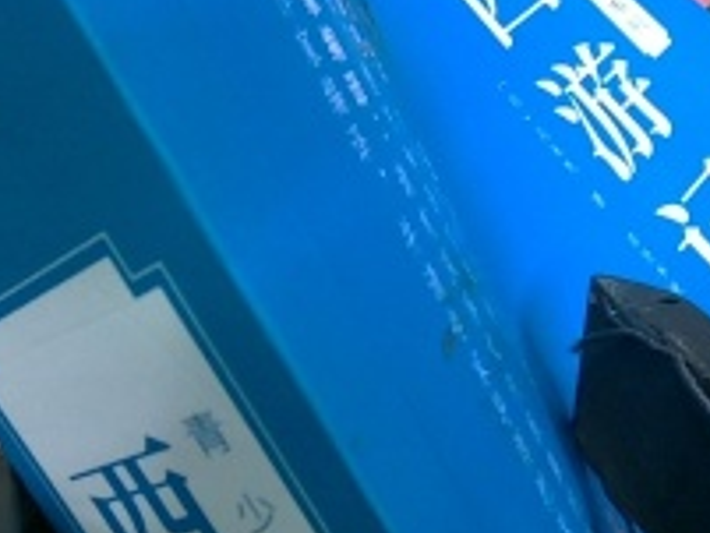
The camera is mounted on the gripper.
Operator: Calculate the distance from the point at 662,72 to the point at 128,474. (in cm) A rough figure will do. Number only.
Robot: 14
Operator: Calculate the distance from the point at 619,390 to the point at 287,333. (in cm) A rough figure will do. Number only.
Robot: 5
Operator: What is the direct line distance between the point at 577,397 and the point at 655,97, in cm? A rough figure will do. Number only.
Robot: 8
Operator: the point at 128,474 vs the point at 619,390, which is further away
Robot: point at 619,390
